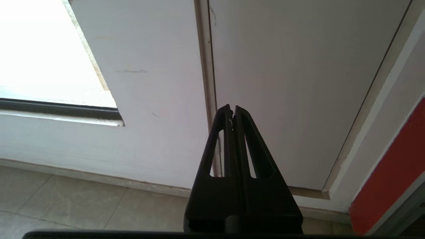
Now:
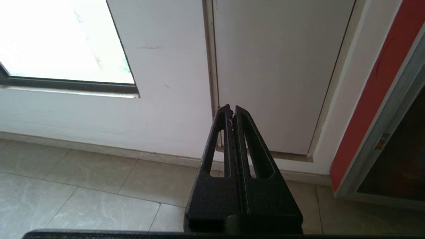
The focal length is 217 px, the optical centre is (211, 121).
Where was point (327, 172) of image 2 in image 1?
[346, 210]
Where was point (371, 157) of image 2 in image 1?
[412, 213]
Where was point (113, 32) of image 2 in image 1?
[88, 50]
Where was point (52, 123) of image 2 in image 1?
[28, 147]
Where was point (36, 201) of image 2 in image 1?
out of view
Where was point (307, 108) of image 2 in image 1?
[325, 142]
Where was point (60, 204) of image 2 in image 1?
out of view
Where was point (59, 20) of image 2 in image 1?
[22, 35]
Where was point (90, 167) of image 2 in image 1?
[72, 198]
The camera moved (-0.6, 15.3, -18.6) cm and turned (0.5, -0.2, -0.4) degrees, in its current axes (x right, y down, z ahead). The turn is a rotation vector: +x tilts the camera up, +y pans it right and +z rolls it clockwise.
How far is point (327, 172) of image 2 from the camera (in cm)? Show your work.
In image 1: (346, 210)
Lens distortion: small
Without the rotation = (346, 210) rotated by (-0.5, 0.2, 0.4) degrees = (347, 213)
Parallax in y = 213 - 172 = 41 px
Pixels from centre = 213 - 121 = 92 px
Depth = (focal length * move down - pixels from centre * move ahead) / parallax = (217 * 15.3 - 92 * (-18.6)) / 41 = (3320.1 - (-1711.2)) / 41 = 5031.3 / 41 = 122.7 cm
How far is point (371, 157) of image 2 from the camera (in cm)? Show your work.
In image 1: (412, 213)
Lens distortion: small
Without the rotation = (412, 213) rotated by (-0.5, 0.2, 0.4) degrees = (414, 217)
Parallax in y = 217 - 157 = 60 px
Pixels from centre = 217 - 121 = 96 px
Depth = (focal length * move down - pixels from centre * move ahead) / parallax = (217 * 15.3 - 96 * (-18.6)) / 60 = (3320.1 - (-1785.6)) / 60 = 5105.7 / 60 = 85.1 cm
